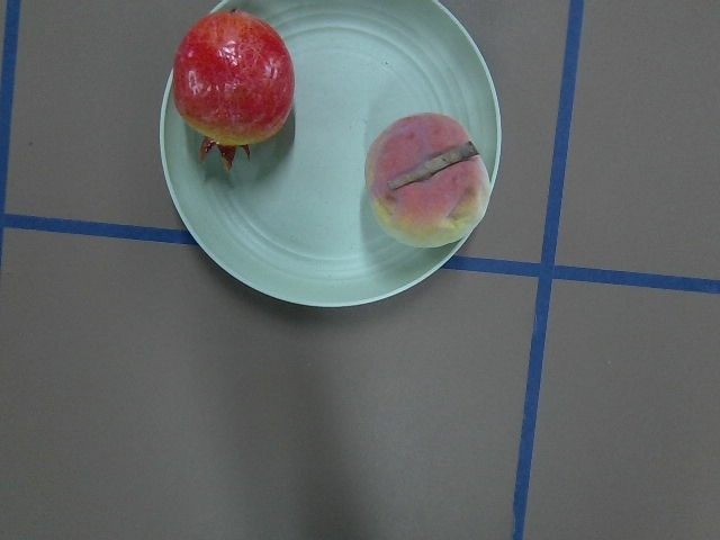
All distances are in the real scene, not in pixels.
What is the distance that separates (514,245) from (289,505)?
10.13 inches

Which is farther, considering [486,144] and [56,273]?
[56,273]

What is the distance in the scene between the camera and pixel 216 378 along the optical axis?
1.267 feet

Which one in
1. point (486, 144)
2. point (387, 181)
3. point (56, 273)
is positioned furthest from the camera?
point (56, 273)

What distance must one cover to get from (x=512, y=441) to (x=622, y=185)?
20.6 centimetres

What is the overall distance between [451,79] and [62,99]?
0.919 ft

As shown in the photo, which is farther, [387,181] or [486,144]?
[486,144]

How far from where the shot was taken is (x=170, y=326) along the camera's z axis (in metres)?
0.384

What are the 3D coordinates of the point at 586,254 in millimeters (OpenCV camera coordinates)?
(166, -10, 382)

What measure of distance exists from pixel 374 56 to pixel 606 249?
220mm

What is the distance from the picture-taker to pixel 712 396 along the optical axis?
387 millimetres

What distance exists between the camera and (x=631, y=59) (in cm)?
37.4

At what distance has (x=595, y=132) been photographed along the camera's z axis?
14.84 inches

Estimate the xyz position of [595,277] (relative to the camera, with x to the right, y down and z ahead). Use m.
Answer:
(0.174, 0.007, 0.383)

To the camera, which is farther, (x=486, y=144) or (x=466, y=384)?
(x=466, y=384)

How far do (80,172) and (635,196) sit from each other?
0.405 metres

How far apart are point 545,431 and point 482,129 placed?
0.227m

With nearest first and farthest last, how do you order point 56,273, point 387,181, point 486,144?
1. point 387,181
2. point 486,144
3. point 56,273

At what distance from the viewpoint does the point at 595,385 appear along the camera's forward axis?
0.387 m

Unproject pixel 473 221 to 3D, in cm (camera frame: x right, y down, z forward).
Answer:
(6.8, -2.9, 31.5)

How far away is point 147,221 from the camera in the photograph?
38.0 cm

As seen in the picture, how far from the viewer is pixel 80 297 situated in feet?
1.256

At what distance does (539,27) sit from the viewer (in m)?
0.373
